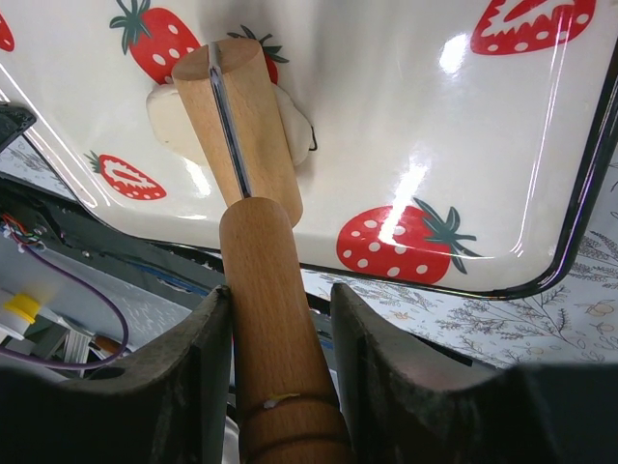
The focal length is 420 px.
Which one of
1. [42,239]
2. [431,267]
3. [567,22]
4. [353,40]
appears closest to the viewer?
[567,22]

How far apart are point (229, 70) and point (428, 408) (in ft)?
0.499

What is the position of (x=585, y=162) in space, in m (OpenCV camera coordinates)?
(0.107, -0.027, 0.167)

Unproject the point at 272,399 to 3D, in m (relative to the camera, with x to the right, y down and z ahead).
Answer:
(-0.009, 0.043, 0.105)

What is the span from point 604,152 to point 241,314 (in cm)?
14.4

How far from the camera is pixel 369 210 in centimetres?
24.7

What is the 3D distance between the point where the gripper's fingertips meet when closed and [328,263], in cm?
13.9

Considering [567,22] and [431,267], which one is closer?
[567,22]

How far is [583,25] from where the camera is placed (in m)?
0.140

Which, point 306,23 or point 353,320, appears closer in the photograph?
point 353,320

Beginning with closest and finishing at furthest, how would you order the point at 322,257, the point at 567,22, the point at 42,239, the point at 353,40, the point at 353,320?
1. the point at 353,320
2. the point at 567,22
3. the point at 353,40
4. the point at 322,257
5. the point at 42,239

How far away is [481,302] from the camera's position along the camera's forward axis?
0.922 ft

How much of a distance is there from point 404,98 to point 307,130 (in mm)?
52

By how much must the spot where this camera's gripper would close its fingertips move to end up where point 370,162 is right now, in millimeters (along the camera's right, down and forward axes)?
(40, -56, 69)

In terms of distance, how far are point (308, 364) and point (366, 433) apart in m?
0.034

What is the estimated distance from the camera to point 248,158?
0.611 feet

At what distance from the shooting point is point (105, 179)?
12.92 inches

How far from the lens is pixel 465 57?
0.160m

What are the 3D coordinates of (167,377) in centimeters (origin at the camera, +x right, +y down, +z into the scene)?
(-2.2, 2.3, 6.4)

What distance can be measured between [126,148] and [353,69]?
181 millimetres

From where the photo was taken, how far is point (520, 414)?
34mm

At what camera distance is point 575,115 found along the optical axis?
16.2 centimetres

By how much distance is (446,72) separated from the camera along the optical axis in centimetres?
16.8

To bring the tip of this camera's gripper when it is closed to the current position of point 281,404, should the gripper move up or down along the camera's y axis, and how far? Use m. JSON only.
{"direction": "down", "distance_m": 0.023}

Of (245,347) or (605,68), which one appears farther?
(605,68)

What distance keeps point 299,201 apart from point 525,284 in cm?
13.0

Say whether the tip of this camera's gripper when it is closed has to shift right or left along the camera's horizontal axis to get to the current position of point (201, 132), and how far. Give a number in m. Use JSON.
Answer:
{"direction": "left", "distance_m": 0.040}
